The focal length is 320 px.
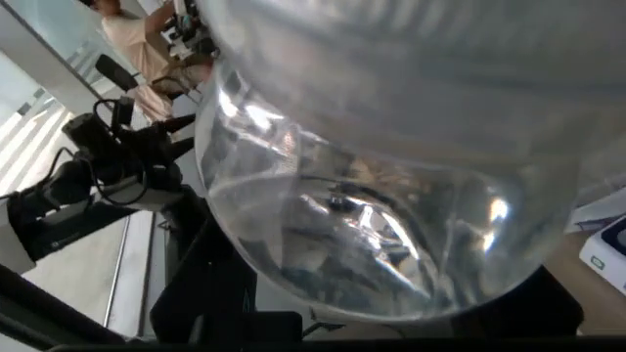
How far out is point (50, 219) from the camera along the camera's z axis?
0.60 meters

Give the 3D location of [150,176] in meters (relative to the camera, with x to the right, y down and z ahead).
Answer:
(-0.331, 0.005, 0.647)

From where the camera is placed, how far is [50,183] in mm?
578

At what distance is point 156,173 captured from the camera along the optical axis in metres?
0.66

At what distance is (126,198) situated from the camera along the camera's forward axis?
627mm

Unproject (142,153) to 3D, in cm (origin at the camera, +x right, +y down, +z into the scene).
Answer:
(-34.5, -4.2, 64.3)

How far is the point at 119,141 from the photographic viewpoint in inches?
24.28

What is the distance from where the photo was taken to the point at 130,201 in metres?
0.63

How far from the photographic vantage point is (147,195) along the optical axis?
649mm

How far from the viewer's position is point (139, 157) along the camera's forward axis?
0.64m

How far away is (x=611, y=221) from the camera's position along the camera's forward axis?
44.7 centimetres
